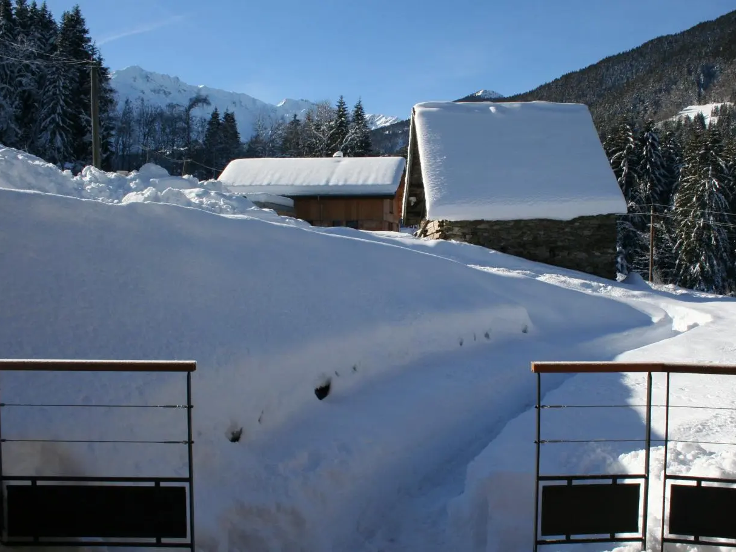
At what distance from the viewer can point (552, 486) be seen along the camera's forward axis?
3.19 meters

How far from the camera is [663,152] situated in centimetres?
3930

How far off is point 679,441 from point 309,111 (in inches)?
2742

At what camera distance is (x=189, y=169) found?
58861mm

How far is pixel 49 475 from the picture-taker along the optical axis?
3607mm

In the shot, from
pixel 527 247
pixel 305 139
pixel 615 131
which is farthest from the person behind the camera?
pixel 305 139

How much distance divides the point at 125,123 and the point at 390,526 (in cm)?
7846

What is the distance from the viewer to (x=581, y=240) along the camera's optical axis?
1520 centimetres

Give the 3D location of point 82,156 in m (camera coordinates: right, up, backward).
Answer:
(-17.80, 7.49, -39.74)

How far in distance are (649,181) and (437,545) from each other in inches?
1510

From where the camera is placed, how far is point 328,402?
553 centimetres

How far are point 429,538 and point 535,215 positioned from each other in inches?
467

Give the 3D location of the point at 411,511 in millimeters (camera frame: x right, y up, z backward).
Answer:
(344, -1832, -4757)

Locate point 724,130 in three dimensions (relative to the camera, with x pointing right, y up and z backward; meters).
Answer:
(43.48, 17.77, -71.78)

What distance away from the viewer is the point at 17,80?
36936 mm

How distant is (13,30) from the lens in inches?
1564

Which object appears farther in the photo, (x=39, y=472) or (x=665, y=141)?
(x=665, y=141)

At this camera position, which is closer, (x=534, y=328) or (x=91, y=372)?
(x=91, y=372)

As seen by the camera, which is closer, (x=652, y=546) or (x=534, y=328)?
(x=652, y=546)

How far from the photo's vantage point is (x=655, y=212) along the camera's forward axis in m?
36.6

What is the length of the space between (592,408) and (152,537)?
13.4 ft

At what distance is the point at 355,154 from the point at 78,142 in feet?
60.7

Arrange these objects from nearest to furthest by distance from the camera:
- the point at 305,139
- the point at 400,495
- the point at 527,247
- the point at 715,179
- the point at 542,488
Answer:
the point at 542,488
the point at 400,495
the point at 527,247
the point at 715,179
the point at 305,139
